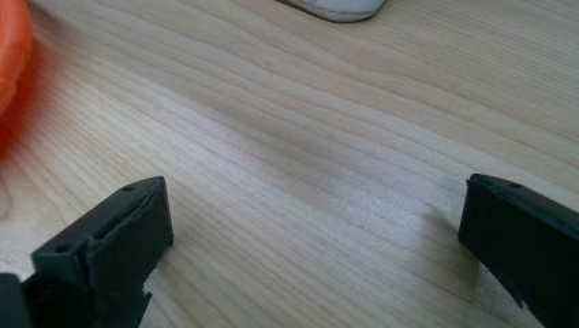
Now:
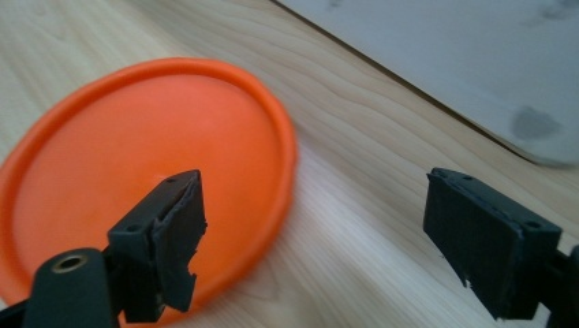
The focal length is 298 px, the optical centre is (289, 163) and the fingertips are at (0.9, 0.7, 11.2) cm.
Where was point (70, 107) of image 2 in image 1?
out of view
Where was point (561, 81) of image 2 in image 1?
out of view
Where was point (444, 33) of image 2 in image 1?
out of view
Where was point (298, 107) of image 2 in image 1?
[69, 3]
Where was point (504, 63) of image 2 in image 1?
out of view
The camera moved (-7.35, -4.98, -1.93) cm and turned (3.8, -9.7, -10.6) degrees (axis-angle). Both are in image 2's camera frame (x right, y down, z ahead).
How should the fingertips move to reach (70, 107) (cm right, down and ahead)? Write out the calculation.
In image 1: out of view, so can't triangulate
Depth by eye ≈ 18.3 cm
Right of the camera ≈ -13.6 cm
Down from the camera ≈ -3.5 cm
From the fingertips = (right, down, depth) - fingertips = (-13.6, -3.5, 18.3) - (0.9, 0.7, 11.2) = (-14.5, -4.2, 7.1) cm
Between the fingers? no
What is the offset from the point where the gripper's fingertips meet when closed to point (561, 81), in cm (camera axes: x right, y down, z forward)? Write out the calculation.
In image 1: out of view, so can't triangulate
Depth by eye ≈ 12.3 cm
Right of the camera ≈ 11.4 cm
Down from the camera ≈ -3.4 cm
From the fingertips = (right, down, depth) - fingertips = (11.4, -3.4, 12.3) - (0.9, 0.7, 11.2) = (10.5, -4.1, 1.1) cm
Between the fingers? no
